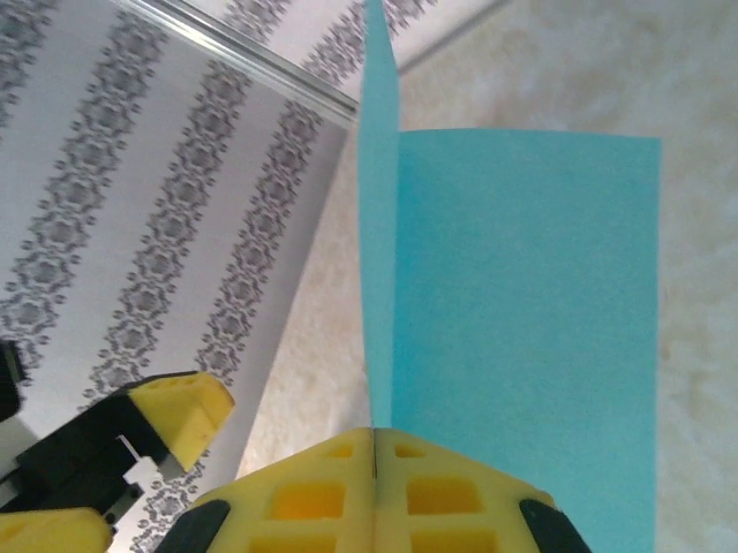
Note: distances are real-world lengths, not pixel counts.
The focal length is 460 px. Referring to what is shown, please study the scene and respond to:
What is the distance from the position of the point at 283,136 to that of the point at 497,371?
707mm

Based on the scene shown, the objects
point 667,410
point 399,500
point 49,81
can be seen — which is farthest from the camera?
point 49,81

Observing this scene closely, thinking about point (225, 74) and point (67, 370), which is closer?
point (67, 370)

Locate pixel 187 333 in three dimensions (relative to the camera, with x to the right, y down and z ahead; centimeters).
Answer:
(-28.6, 8.2, 71.1)

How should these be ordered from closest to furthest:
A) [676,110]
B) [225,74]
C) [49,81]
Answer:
[676,110] < [49,81] < [225,74]

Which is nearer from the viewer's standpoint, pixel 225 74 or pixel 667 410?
pixel 667 410

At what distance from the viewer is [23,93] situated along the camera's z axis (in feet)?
1.997

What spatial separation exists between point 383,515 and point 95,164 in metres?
0.738

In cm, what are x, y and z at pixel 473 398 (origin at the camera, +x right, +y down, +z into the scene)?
(3.6, 4.0, 15.6)

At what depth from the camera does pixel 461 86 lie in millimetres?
483

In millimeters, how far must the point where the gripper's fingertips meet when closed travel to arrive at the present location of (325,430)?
425

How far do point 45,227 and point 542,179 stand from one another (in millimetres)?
688

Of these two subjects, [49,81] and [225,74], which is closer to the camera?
[49,81]

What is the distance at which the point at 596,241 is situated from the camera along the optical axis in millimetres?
165

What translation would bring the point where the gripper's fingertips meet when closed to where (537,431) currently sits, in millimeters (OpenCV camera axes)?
(58, 17, 65)

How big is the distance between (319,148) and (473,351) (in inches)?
27.99

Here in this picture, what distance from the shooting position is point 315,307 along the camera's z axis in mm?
637

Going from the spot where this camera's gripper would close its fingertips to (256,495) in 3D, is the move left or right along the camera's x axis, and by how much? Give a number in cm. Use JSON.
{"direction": "left", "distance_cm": 1.7}

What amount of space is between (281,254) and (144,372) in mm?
283

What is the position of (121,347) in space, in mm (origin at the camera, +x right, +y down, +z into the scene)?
(-367, 98, 668)

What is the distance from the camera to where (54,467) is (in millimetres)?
224

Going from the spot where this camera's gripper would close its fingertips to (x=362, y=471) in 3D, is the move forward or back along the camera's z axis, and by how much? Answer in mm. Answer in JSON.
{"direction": "back", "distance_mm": 21}

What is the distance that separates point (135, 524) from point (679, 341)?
0.756 meters

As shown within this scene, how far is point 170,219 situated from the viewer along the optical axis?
69.7cm

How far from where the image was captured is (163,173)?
691mm

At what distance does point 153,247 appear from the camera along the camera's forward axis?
68.7cm

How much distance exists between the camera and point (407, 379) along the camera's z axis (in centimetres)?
15.4
